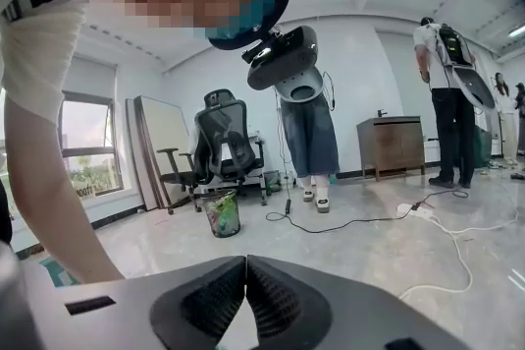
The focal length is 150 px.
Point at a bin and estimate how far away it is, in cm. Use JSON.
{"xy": [220, 215], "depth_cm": 92.3}
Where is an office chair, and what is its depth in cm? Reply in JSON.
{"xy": [229, 150], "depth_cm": 141.1}
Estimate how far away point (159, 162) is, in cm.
207.6
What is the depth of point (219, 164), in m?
1.46
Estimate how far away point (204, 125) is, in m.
1.47
